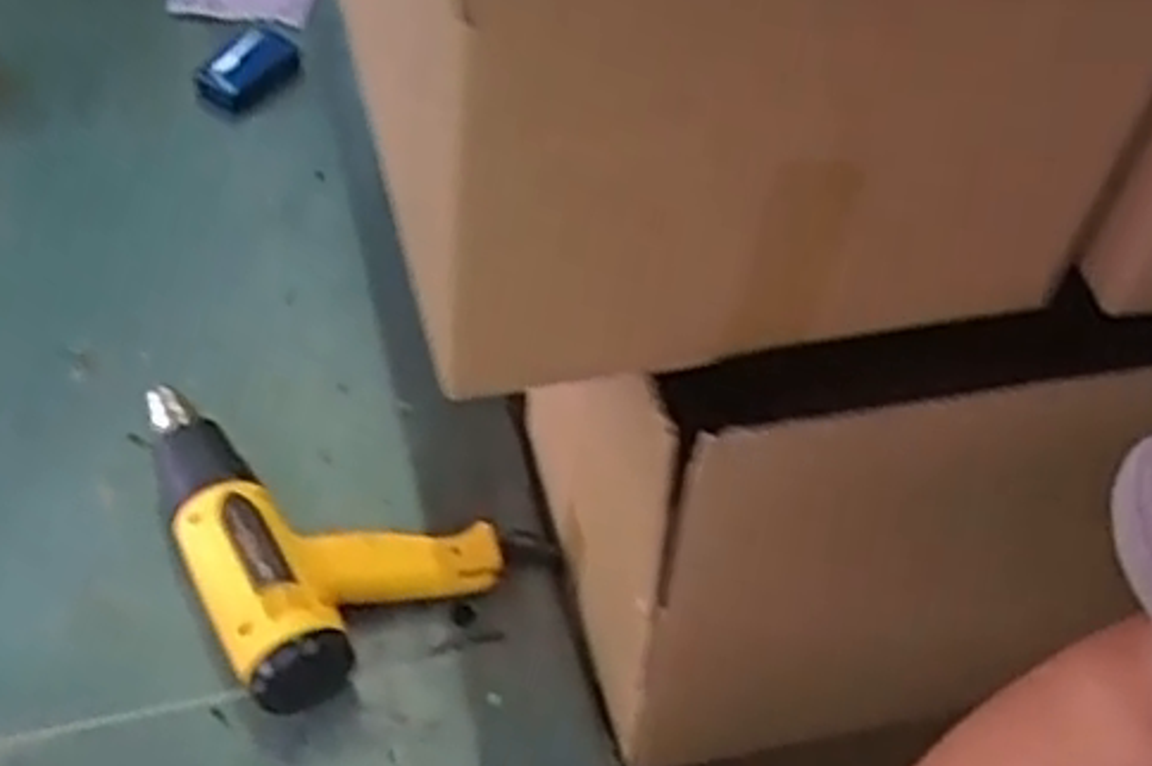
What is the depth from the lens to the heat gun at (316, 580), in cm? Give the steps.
Edges: (146, 411), (506, 564)
True size parallel to the image plane ≈ 28.1 cm
Size in pixels = √((506 − 146)² + (564 − 411)²) = 391 px
Focal length ≈ 1360 px
Distance from the camera = focal length × true size / size in pixels = 1360 × 28.1 / 391 = 97.7 cm
